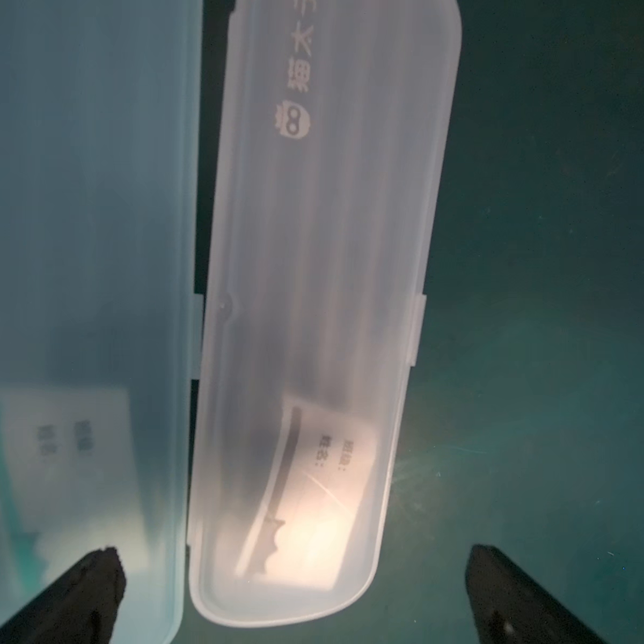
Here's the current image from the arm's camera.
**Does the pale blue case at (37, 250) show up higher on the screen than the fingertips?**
Yes.

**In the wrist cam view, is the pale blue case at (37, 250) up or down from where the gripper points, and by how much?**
Move 0.065 meters up.

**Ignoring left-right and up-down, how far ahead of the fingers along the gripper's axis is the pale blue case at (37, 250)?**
0.033 meters ahead.

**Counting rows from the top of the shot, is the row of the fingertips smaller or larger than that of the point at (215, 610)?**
The row number is smaller for the fingertips.

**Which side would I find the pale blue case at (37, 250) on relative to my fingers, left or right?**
The pale blue case at (37, 250)? left.

